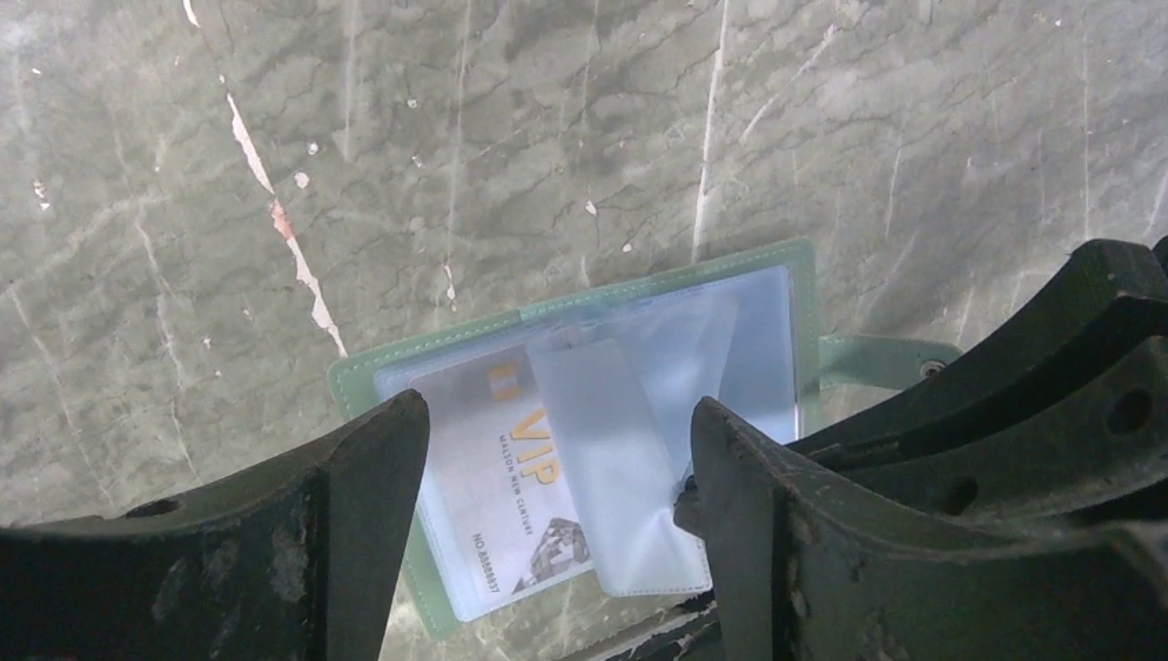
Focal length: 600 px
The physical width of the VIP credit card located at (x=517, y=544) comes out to 38 mm.
